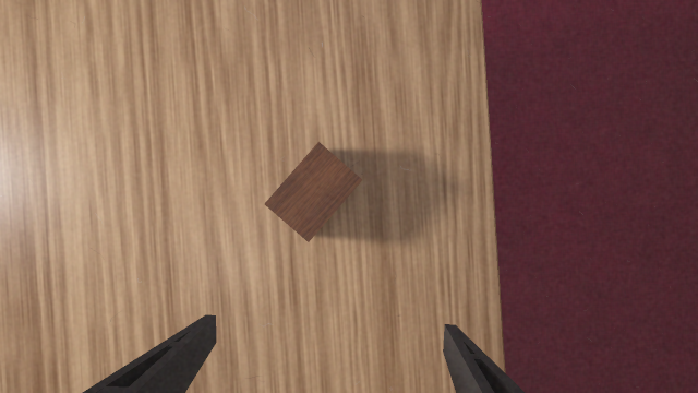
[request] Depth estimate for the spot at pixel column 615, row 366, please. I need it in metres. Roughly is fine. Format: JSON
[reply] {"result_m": 1.15}
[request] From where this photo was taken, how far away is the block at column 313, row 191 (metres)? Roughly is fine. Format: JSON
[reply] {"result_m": 0.33}
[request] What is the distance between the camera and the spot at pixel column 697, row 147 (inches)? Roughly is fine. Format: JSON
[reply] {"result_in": 46}
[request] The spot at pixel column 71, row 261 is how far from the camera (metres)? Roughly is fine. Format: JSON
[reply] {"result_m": 0.37}
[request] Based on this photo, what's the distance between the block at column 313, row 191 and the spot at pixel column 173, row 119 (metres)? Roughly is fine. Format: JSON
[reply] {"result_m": 0.15}
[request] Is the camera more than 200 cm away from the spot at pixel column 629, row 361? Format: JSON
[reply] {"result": false}
